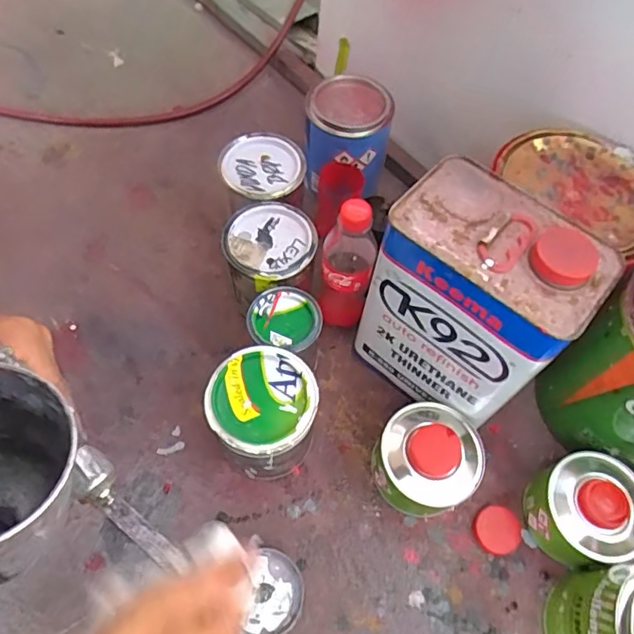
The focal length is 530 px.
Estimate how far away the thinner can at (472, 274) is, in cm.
50.0
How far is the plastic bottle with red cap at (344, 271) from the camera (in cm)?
58.3
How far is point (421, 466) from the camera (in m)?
0.492
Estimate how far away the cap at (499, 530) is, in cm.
54.0
